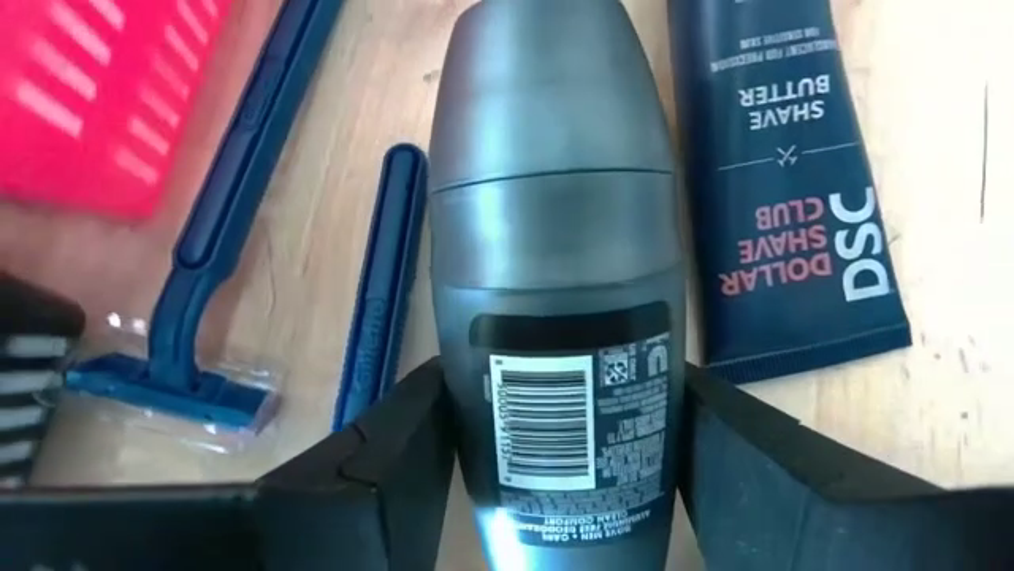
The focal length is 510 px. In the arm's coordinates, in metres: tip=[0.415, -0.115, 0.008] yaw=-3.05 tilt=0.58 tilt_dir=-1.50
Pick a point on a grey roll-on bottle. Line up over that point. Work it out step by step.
Grey roll-on bottle: at (558, 252)
Going straight down, the gripper lands at: (559, 379)
Gap right in the picture: about -0.004 m
Gap up in the picture: about 0.015 m
Picture right, in the arm's axes = (cos(yaw), sin(yaw)) = (cos(-3.05), sin(-3.05)) = (-0.996, -0.091)
Picture up, in the arm's axes = (-sin(yaw), cos(yaw)) = (0.091, -0.996)
Move = gap right * picture right + gap up * picture up = -0.004 * (-0.996, -0.091) + 0.015 * (0.091, -0.996) = (0.005, -0.015) m
Target = tip + move = (0.415, -0.115) + (0.005, -0.015) = (0.420, -0.130) m
Distance to move = sqrt(0.005^2 + (-0.015)^2) = 0.016 m
Lined up to begin with (within 0.02 m)? 0.016 < 0.02, so yes
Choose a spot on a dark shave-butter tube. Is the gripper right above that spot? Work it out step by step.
Dark shave-butter tube: at (786, 175)
Going straight down, the gripper lands at: (559, 379)
Gap right in the picture: about 0.045 m
Gap up in the picture: about 0.039 m
Picture right, in the arm's axes = (cos(yaw), sin(yaw)) = (cos(-3.05), sin(-3.05)) = (-0.996, -0.091)
Picture up, in the arm's axes = (-sin(yaw), cos(yaw)) = (0.091, -0.996)
Move = gap right * picture right + gap up * picture up = 0.045 * (-0.996, -0.091) + 0.039 * (0.091, -0.996) = (-0.041, -0.043) m
Target = tip + move = (0.415, -0.115) + (-0.041, -0.043) = (0.374, -0.158) m
Distance to move = sqrt((-0.041)^2 + (-0.043)^2) = 0.059 m
Lined up (within 0.02 m)? 0.059 >= 0.02, so no
